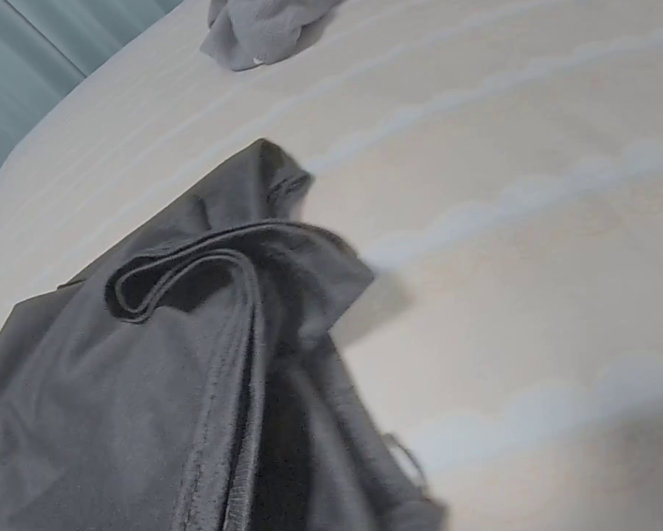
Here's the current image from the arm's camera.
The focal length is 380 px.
(1) farther from camera: pixel column 142, row 237 or pixel column 516, row 235?
Solution: Pixel column 142, row 237.
(2) Work out how far pixel column 373, row 388 is from pixel column 554, row 257. Roughly is fine.
Solution: Around 0.08 m.
(3) From the camera's point of view, is pixel column 243, row 413 or pixel column 313, row 161 farther away?
Solution: Pixel column 313, row 161.
(4) Can you tell if pixel column 373, row 388 is closer to the camera than pixel column 60, row 345?
Solution: Yep.
